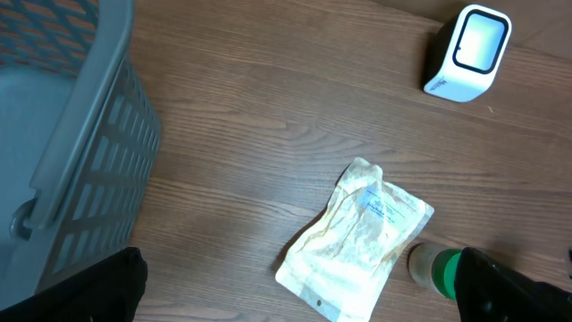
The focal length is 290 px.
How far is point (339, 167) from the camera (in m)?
0.458
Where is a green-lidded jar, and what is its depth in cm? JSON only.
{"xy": [433, 258], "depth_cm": 39.0}
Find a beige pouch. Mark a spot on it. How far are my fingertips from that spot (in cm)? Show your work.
Where the fingertips would meet: pixel (284, 264), depth ~ 9.5 cm
Beige pouch: pixel (334, 271), depth ~ 40.9 cm
Forward = object depth - fingertip depth = 40.9 - 9.5 = 31.4 cm
Right of the fingertips ~ 6.8 cm
Down from the fingertips ~ 12.1 cm
Straight-line distance = sqrt(forward**2 + right**2 + down**2) = sqrt(31.4**2 + 6.8**2 + 12.1**2) = 34.3 cm
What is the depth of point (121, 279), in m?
0.085
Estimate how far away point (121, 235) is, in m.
0.344
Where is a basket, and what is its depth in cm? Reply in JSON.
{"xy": [80, 126], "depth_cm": 15.7}
